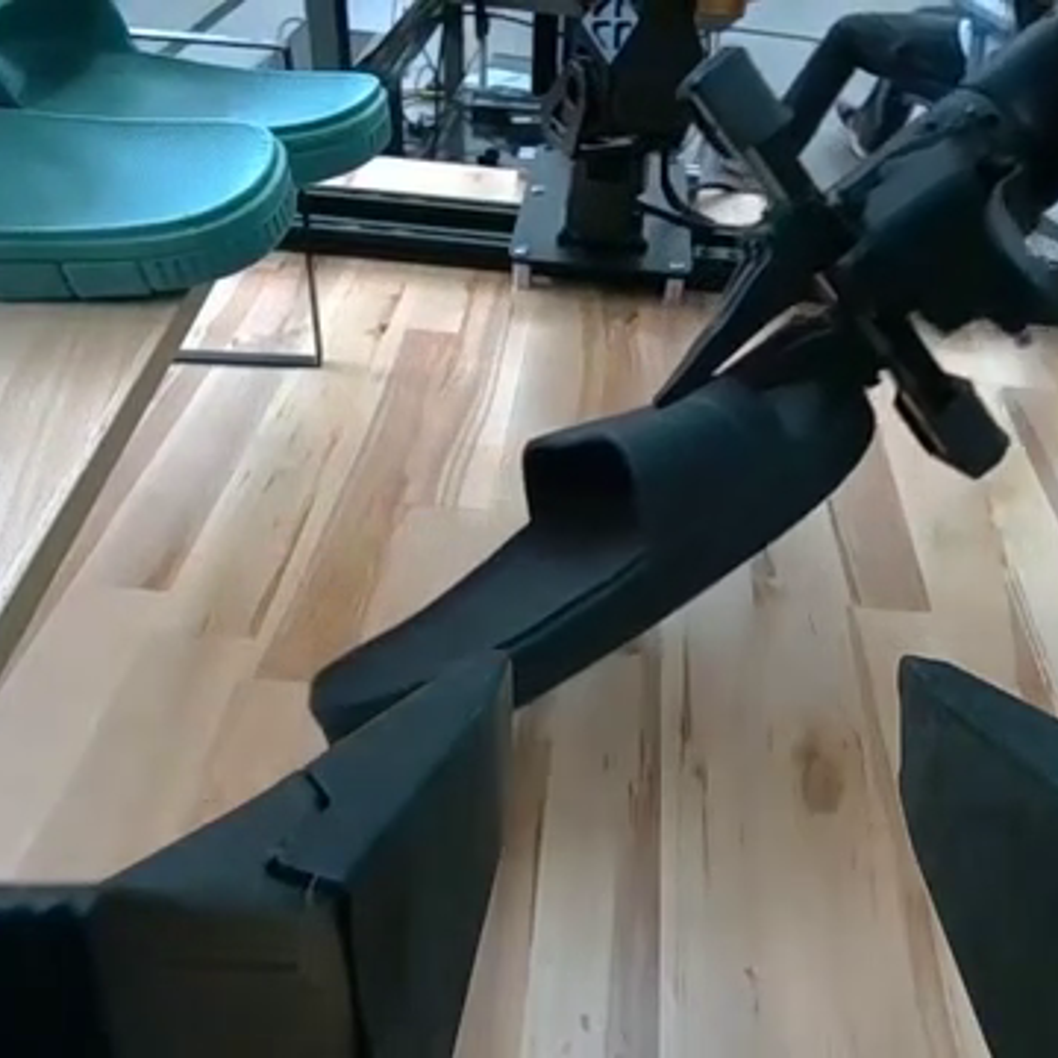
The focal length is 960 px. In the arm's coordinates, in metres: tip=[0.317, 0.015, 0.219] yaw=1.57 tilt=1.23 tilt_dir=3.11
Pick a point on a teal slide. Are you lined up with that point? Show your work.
Teal slide: at (42, 54)
Spot straight below the gripper: below the picture
Gap right in the picture ≈ -0.248 m
Gap up in the picture ≈ 0.349 m
Picture right, in the arm's axes = (cos(yaw), sin(yaw)) = (cos(1.57), sin(1.57)) = (0.001, 1.000)
Picture up, in the arm's axes = (-sin(yaw), cos(yaw)) = (-1.000, 0.001)
Move = gap right × picture right + gap up × picture up = -0.248 × (0.001, 1.000) + 0.349 × (-1.000, 0.001) = (-0.349, -0.248) m
Target = tip + move = (0.317, 0.015) + (-0.349, -0.248) = (-0.032, -0.233) m
Distance to move = √((-0.349)² + (-0.248)²) = 0.428 m
Lined up (within 0.02 m)? 0.428 ≥ 0.02, so no
